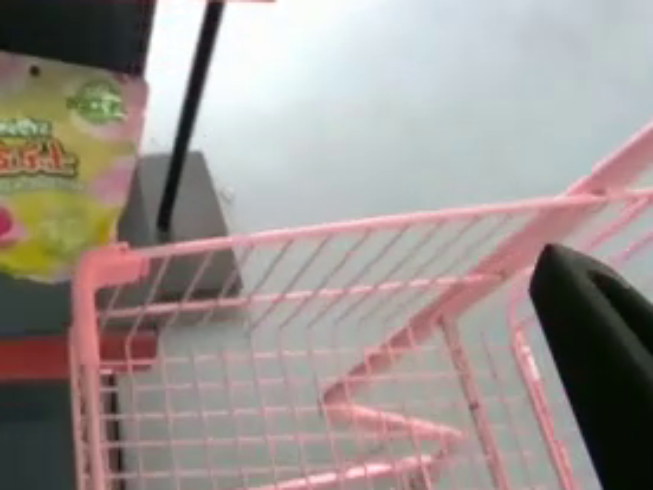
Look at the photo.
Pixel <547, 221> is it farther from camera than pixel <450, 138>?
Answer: no
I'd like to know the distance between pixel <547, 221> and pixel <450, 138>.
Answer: about 1.16 metres
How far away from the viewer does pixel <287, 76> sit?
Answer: about 1.72 metres
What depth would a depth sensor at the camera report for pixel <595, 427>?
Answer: about 0.12 metres
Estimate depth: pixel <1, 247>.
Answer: about 0.63 metres
